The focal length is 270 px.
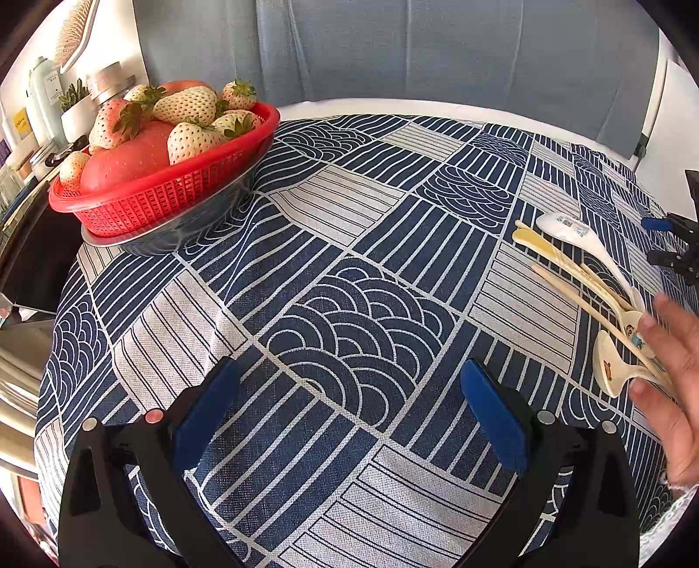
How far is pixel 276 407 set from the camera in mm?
103

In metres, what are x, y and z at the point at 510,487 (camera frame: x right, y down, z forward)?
(0.071, 0.090, 0.076)

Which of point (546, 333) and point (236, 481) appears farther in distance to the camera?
point (546, 333)

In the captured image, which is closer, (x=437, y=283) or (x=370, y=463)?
(x=370, y=463)

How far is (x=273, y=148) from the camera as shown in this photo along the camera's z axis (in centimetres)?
23.0

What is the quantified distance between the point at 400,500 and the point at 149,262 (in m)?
0.202

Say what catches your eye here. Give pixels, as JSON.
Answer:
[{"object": "white spoon", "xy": [581, 245]}]

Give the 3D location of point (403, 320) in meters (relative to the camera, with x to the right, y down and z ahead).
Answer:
(0.027, 0.018, 0.128)

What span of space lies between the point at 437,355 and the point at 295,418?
0.069 metres

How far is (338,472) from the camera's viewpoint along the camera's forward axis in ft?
0.288

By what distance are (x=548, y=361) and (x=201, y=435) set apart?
0.162 metres

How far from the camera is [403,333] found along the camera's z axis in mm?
124

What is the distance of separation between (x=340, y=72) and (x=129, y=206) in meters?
0.342

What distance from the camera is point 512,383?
0.106 meters

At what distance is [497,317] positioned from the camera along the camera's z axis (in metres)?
0.128

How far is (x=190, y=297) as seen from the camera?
135 mm

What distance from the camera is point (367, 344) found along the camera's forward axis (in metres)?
0.121

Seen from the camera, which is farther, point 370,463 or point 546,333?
point 546,333
